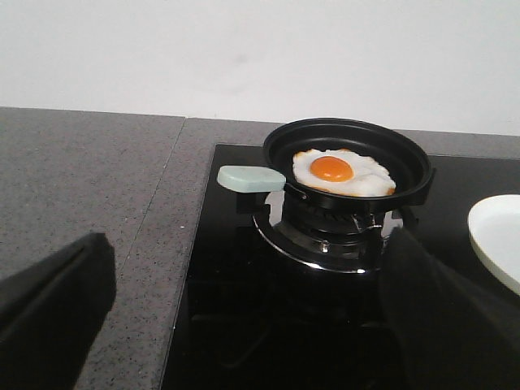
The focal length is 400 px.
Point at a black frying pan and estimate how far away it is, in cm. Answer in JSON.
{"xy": [374, 140], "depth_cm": 46.2}
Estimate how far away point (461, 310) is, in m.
0.075
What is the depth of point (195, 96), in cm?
66.0
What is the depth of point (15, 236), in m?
0.403
